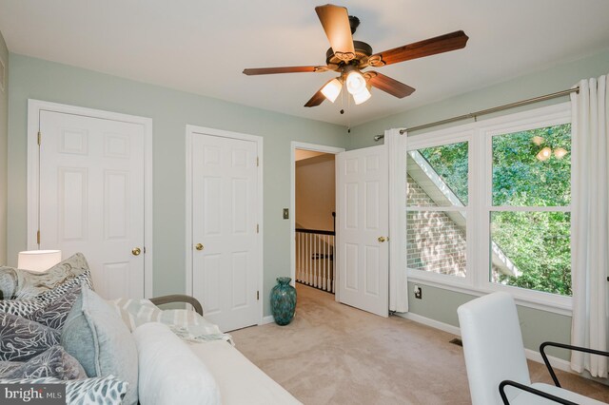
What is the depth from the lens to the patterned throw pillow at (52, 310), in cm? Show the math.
Opposite edges: (30, 320), (81, 285)
Physical span across the line of sight ≈ 23.1 cm
Span in pixels = √((81 − 30)² + (320 − 285)²) = 62 px
Focal length ≈ 310 px
Distance from the camera = focal length × physical span / span in pixels = 310 × 23.1 / 62 = 115.5 cm
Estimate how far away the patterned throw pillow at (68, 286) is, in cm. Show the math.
Opposite edges: (36, 298), (91, 279)
Physical span across the line of sight ≈ 27.2 cm
Span in pixels = √((91 − 36)² + (298 − 279)²) = 58 px
Distance from the camera = focal length × physical span / span in pixels = 310 × 27.2 / 58 = 145.4 cm
